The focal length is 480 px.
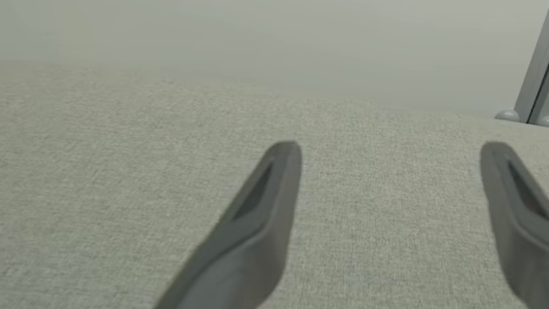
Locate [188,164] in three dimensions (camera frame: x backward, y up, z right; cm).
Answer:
(-32.4, -0.6, -5.1)

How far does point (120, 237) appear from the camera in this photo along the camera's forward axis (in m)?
0.271

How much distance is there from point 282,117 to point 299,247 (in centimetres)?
15.0

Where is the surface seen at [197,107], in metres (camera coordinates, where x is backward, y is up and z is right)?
(-0.398, 0.038, -0.057)

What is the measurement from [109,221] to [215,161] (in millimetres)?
73

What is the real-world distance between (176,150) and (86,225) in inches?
3.12

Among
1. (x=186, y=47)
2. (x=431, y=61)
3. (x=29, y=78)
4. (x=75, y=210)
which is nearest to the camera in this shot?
(x=75, y=210)

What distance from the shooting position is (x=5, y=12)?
79.6 centimetres

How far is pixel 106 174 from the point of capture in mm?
315

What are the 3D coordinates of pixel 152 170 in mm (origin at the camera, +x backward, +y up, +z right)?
(-320, -9, -71)

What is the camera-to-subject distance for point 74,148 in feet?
1.121

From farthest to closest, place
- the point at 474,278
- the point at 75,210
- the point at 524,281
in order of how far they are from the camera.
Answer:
the point at 75,210
the point at 474,278
the point at 524,281

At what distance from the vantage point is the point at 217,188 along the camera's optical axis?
0.303 meters

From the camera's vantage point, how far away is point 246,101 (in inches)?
16.29

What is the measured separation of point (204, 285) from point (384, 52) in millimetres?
655

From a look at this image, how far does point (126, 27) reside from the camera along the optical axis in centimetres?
76.2

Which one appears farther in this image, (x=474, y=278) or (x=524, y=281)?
(x=474, y=278)

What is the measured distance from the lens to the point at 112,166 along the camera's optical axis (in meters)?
0.322

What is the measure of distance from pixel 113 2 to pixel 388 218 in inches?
23.89

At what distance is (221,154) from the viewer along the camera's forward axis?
337 mm

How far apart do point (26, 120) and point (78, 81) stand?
75mm

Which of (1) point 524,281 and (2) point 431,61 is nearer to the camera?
(1) point 524,281

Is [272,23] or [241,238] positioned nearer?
[241,238]
